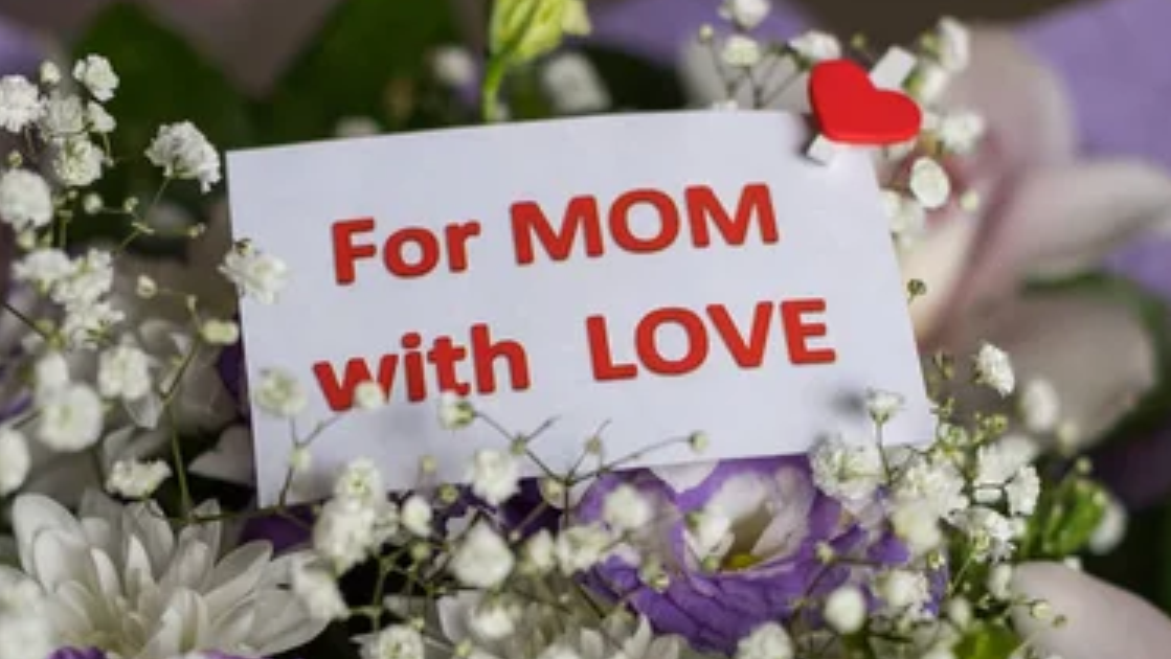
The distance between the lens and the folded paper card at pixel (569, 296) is 14.8in.
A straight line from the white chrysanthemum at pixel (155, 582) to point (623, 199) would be 3.5in long.
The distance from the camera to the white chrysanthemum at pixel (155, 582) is 14.2in.
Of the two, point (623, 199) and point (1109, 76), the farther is point (1109, 76).
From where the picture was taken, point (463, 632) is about 14.0in away.
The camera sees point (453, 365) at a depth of 14.6in.
